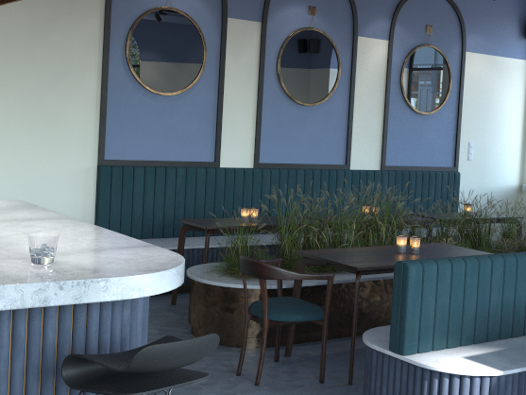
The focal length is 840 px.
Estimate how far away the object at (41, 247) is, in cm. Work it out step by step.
Endpoints: (42, 232), (42, 265)
Physical span ≈ 11.8 cm
Apparent span = 265 − 232 = 33 px
Distance from the camera = focal length × physical span ÷ apparent span = 840 × 11.8 ÷ 33 = 300.4 cm
